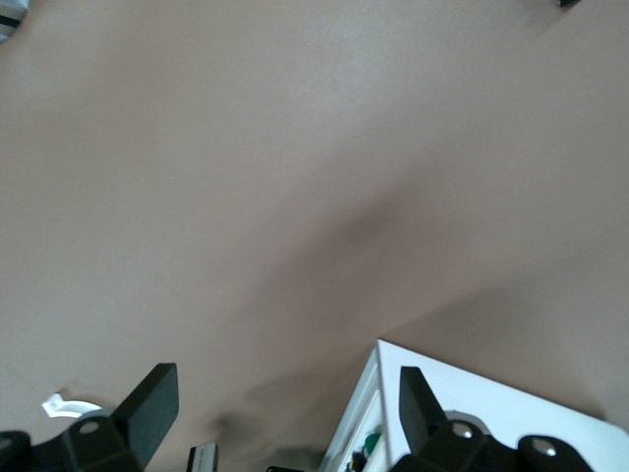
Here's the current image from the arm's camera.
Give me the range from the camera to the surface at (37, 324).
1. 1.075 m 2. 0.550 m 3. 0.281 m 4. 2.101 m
2

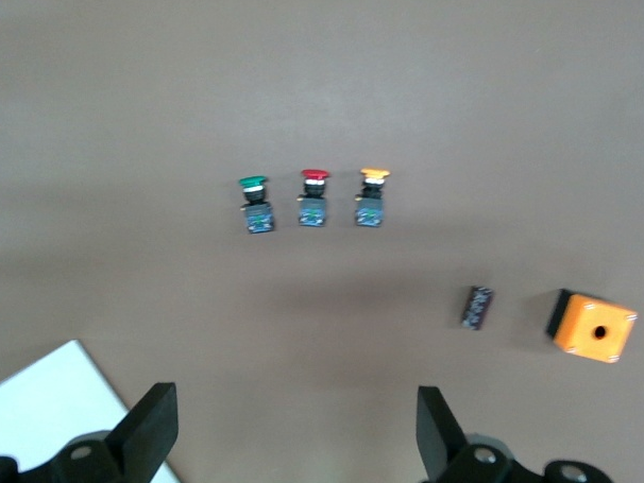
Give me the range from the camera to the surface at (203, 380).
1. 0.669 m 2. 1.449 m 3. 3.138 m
1

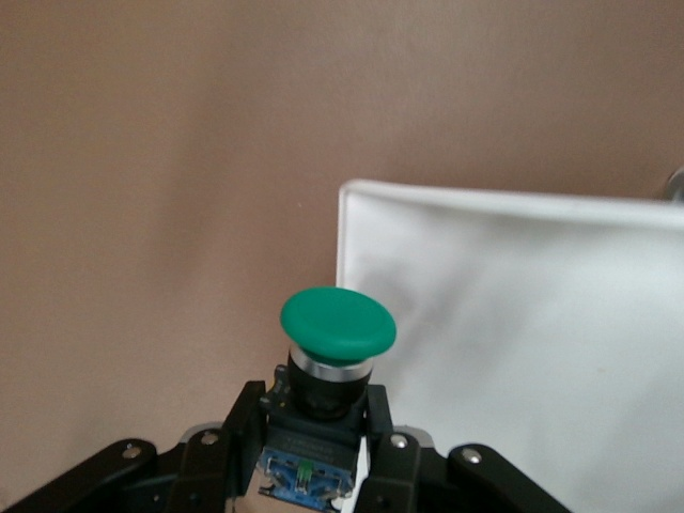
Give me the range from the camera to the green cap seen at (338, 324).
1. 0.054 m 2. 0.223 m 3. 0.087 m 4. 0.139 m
4

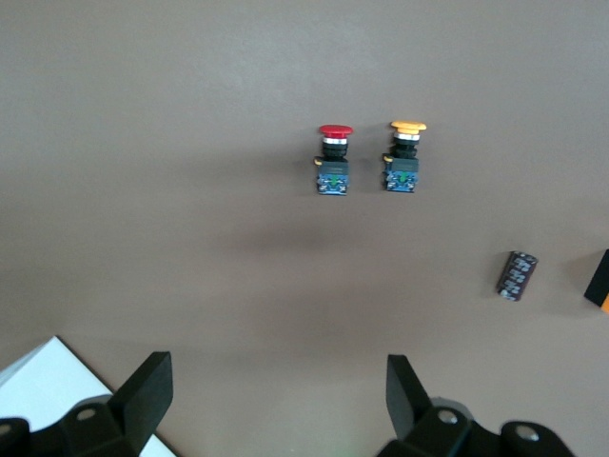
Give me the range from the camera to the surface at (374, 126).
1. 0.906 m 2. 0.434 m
2

